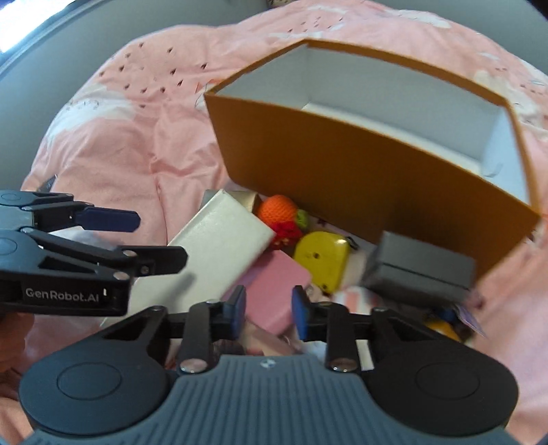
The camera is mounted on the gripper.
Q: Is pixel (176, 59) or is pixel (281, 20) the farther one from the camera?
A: pixel (281, 20)
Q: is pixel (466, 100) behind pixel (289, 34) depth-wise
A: no
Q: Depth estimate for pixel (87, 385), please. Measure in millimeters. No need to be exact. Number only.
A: 40
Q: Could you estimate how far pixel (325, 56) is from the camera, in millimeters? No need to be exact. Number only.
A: 307
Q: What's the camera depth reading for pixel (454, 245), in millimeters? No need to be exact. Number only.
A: 168
